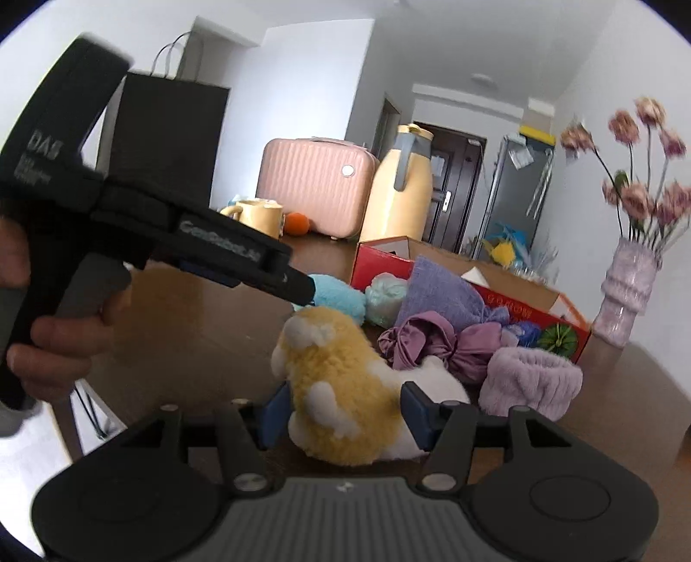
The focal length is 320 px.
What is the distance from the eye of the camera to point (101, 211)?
92 millimetres

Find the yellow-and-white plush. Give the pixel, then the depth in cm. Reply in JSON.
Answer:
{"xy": [341, 389], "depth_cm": 14.0}

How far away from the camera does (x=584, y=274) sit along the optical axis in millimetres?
1314

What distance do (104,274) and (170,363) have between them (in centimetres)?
12.8

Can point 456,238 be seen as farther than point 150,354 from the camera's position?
Yes

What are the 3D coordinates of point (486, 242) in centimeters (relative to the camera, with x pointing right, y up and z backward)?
(135.6, 66.1, -287.0)

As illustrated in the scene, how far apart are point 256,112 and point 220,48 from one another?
52.26 inches

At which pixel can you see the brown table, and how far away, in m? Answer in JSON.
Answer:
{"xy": [207, 329], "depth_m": 0.280}

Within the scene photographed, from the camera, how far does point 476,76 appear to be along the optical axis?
293.7 centimetres

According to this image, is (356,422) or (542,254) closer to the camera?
(356,422)

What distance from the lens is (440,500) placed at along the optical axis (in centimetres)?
5.4

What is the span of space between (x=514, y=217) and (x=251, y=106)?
306.8 cm

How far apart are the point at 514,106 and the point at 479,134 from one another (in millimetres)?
780

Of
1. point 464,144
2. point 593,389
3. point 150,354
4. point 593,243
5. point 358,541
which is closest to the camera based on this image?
point 358,541

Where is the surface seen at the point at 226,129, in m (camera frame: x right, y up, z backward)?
(-1.422, 2.127, -3.170)

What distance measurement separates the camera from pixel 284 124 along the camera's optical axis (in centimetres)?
289.4

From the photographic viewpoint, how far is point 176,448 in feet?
0.23

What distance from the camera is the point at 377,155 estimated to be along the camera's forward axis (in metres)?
3.96

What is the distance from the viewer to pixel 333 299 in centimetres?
33.0
